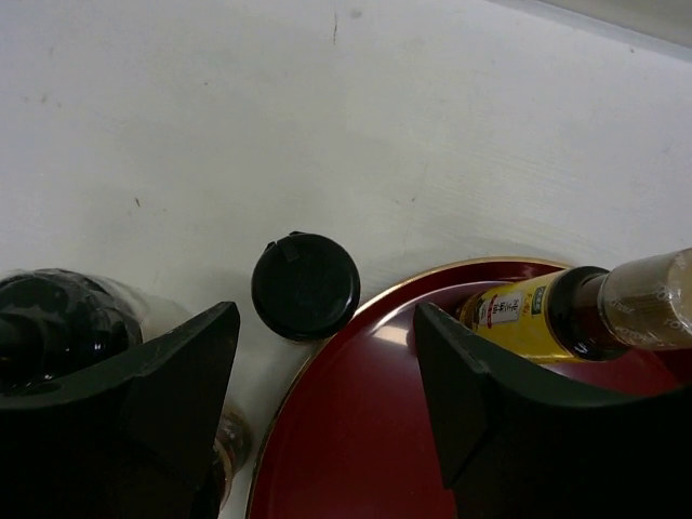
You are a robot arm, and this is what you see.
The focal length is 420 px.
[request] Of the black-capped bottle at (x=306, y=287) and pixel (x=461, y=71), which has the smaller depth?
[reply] The black-capped bottle at (x=306, y=287).
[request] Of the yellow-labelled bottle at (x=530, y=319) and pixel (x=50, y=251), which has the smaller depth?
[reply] The yellow-labelled bottle at (x=530, y=319).
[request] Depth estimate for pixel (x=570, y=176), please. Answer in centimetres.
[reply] Roughly 29.3 centimetres.
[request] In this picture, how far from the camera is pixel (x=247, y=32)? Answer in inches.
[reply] Roughly 11.6 inches.
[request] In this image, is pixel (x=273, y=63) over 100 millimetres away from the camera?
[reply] Yep.
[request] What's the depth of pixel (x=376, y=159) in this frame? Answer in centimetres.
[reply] Roughly 28.3 centimetres.
